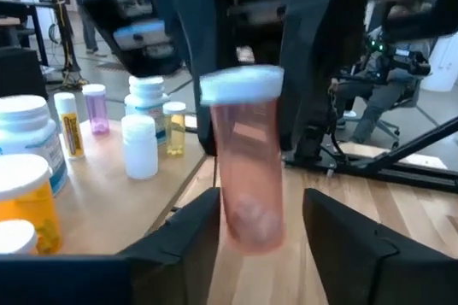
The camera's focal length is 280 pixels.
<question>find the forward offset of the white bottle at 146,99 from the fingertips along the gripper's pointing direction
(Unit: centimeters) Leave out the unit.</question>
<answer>22.6</answer>
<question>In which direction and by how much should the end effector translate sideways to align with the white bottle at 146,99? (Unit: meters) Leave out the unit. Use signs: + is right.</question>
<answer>-0.122</answer>
